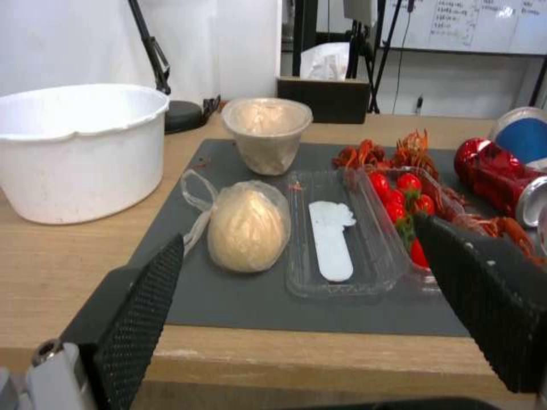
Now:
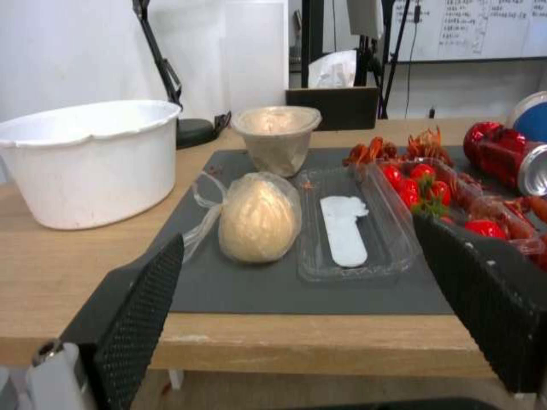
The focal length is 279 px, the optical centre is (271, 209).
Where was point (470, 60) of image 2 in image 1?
[460, 51]
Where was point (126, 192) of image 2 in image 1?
[112, 188]
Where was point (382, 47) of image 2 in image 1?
[375, 33]
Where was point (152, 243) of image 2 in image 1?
[140, 244]
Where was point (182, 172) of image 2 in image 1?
[169, 162]
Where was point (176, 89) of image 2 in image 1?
[164, 70]
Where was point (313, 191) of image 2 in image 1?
[302, 193]
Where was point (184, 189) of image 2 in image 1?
[172, 183]
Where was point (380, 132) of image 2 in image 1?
[370, 129]
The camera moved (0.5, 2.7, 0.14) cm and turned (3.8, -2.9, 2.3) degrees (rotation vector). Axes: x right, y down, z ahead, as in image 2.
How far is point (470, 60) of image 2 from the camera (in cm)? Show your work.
Same point in image 1: (460, 51)
Lens distortion: small, but non-square pixels can throw off triangulation
Depth by eye ≈ 233.2 cm
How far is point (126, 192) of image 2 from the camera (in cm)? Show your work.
Same point in image 1: (112, 188)
Lens distortion: small
With the camera's turn undone = (112, 188) rotated by (-3.8, 2.9, -2.3) degrees = (130, 213)
Shift in y = 213 − 192 = 21 px
Pixels from centre = 213 − 209 = 4 px
Depth = (focal length × move down − pixels from centre × move ahead) / shift = (279 × 2.7 − 4 × 0.14) / 21 = (753.3 − 0.56) / 21 = 752.74 / 21 = 35.8 cm
